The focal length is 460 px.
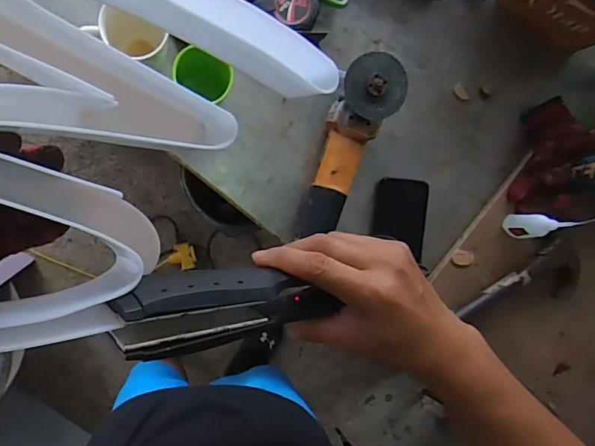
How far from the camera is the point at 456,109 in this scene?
0.79m

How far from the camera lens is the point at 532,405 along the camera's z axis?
37.9 cm

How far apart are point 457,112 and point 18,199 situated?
2.268ft

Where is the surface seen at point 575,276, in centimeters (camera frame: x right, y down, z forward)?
(43.8, 9.0, 81.1)

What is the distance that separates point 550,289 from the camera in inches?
31.75

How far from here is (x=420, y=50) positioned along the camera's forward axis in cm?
78.4

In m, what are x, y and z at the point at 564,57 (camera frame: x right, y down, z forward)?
(0.400, -0.248, 0.804)

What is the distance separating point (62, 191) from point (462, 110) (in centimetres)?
67.2

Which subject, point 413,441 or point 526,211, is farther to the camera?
point 413,441

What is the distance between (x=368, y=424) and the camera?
5.019ft

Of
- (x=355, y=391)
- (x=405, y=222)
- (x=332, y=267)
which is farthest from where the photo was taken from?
(x=355, y=391)

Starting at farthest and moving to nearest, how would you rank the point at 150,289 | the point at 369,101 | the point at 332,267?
the point at 369,101
the point at 332,267
the point at 150,289

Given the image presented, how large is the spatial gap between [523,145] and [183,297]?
708mm

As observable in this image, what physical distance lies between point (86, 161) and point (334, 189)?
3.064ft

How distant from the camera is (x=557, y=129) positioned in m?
0.78

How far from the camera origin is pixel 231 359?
1416 mm

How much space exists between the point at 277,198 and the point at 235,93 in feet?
0.54

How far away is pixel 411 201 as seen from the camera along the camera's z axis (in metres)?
0.76

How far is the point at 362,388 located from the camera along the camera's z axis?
154.3 cm

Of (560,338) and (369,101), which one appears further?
(560,338)

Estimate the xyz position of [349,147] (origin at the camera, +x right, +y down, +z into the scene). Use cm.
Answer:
(6.9, -10.6, 68.7)

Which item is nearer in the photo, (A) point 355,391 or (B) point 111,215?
(B) point 111,215

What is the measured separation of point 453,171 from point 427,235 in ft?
0.37
